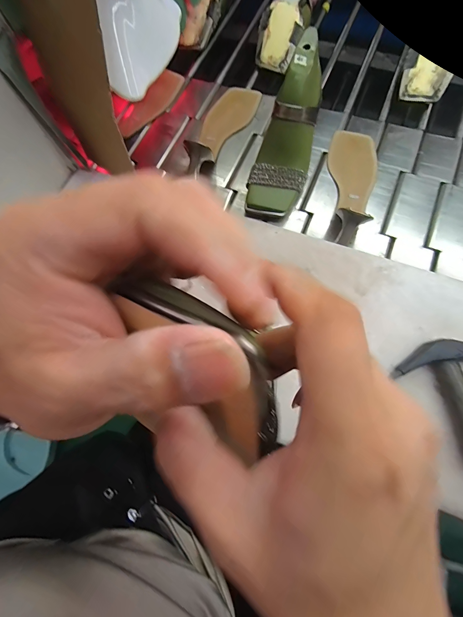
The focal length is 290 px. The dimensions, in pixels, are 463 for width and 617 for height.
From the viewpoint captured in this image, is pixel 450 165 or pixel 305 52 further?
pixel 450 165

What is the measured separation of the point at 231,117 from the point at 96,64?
301 millimetres

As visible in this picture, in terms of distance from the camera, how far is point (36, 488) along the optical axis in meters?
0.36

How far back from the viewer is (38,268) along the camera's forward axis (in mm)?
85

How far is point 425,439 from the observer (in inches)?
3.84

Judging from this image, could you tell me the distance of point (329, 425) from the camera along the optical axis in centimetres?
8.8

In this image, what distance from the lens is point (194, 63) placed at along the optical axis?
574mm

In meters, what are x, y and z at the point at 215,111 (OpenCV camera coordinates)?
(-0.029, -0.363, 0.526)

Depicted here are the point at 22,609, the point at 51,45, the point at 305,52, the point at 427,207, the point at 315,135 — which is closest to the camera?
the point at 22,609

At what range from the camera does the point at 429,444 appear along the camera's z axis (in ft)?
0.32

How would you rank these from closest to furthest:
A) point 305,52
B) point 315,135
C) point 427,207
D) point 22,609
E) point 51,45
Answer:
point 22,609 → point 51,45 → point 305,52 → point 427,207 → point 315,135

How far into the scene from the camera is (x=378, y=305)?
1.130 feet

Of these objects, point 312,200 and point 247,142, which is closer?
point 312,200

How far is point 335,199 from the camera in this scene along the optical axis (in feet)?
1.49

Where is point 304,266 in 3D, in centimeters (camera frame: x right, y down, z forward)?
(9.4, -5.4, 36.8)

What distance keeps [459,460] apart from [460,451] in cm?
1.3

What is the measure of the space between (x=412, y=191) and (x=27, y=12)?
52.9 cm

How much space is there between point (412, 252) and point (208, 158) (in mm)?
348

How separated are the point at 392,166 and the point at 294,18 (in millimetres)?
334

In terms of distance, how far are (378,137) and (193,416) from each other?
57.0 centimetres

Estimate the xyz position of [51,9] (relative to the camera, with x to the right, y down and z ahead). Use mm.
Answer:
(-169, -281, 268)

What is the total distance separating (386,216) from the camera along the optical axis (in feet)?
1.45

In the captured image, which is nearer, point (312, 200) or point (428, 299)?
point (428, 299)
